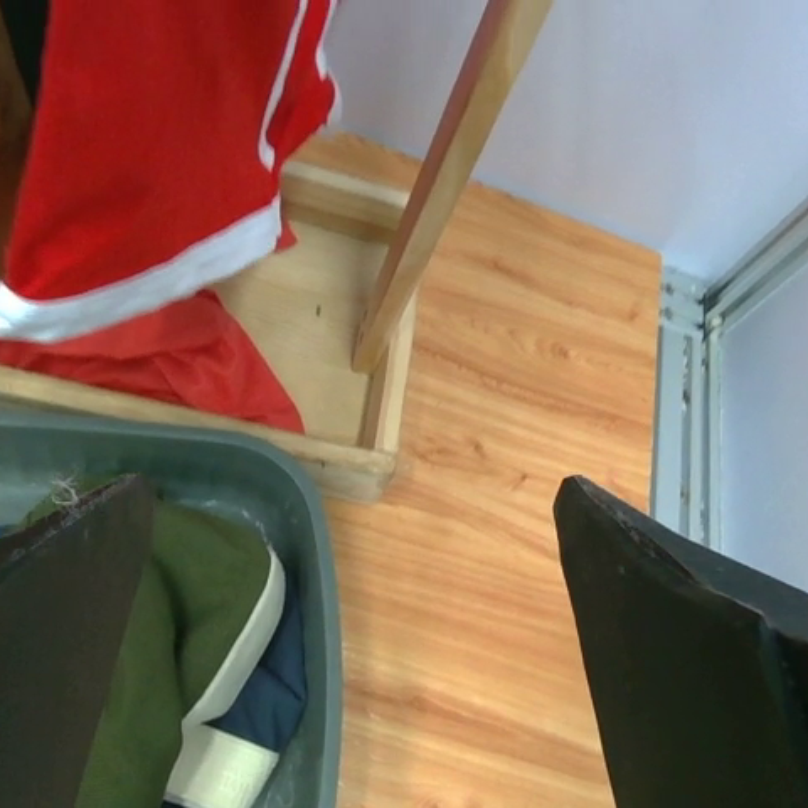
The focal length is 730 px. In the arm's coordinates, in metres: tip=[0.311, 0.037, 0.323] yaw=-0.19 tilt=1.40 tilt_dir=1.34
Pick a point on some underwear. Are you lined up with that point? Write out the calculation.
Underwear: at (165, 152)
Spot straight below the gripper: (239, 690)
Error right in the picture ≈ -0.055 m
Error up in the picture ≈ 0.115 m
Picture right, in the arm's axes = (cos(yaw), sin(yaw)) = (cos(-0.19), sin(-0.19)) = (0.982, -0.189)
Picture up, in the arm's axes = (-sin(yaw), cos(yaw)) = (0.189, 0.982)
Move = error right × picture right + error up × picture up = -0.055 × (0.982, -0.189) + 0.115 × (0.189, 0.982) = (-0.032, 0.123) m
Goal = tip + move = (0.311, 0.037) + (-0.032, 0.123) = (0.279, 0.160) m
Distance to move = √((-0.032)² + 0.123²) = 0.127 m
Lined up (within 0.02 m)? 0.127 ≥ 0.02, so no
